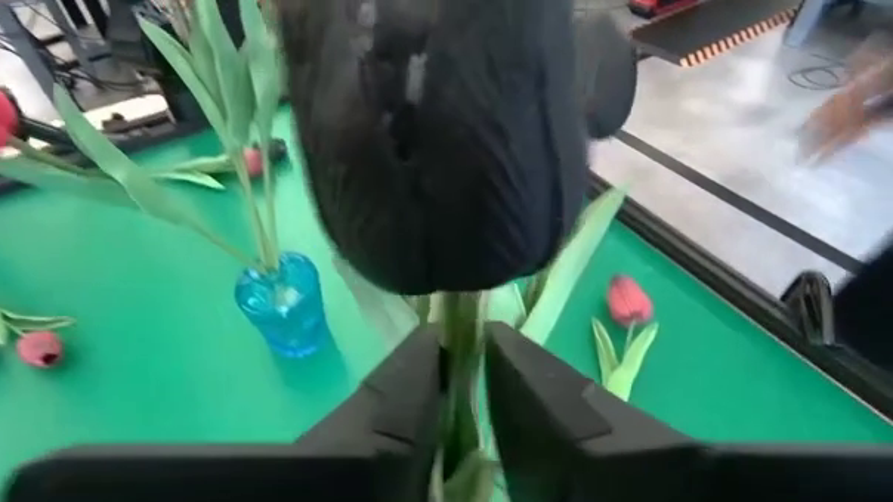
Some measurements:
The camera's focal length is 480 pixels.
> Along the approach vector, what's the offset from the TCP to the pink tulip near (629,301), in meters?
0.288 meters along the approach axis.
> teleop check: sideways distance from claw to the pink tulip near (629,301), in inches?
Estimate: 6.9 inches to the right.
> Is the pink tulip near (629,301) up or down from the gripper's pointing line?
Move down.
